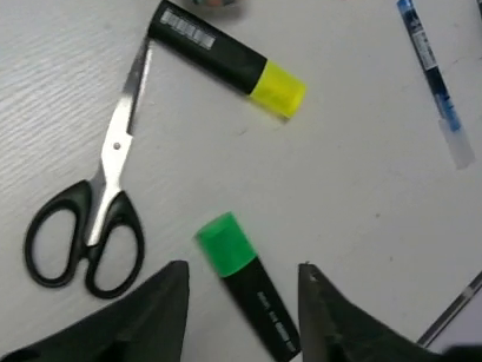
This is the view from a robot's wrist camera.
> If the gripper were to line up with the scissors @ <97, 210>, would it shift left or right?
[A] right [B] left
[B] left
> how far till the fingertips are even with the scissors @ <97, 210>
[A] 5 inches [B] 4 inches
[B] 4 inches
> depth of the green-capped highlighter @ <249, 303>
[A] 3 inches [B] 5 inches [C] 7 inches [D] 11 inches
[D] 11 inches
